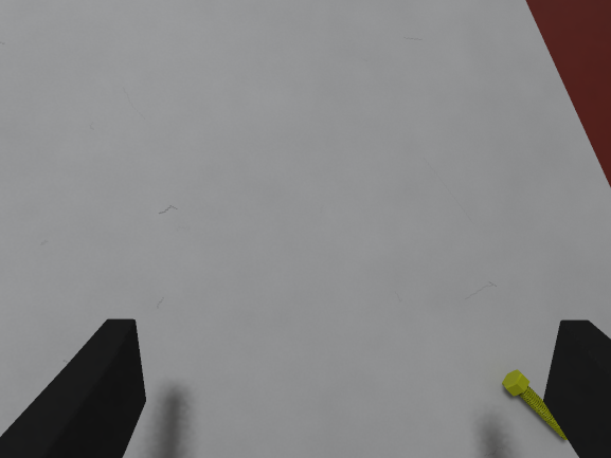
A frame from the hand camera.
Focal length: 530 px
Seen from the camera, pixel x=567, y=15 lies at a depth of 1.692 m.
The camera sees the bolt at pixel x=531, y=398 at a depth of 0.188 m.
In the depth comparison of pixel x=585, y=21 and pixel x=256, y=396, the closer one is pixel x=256, y=396.
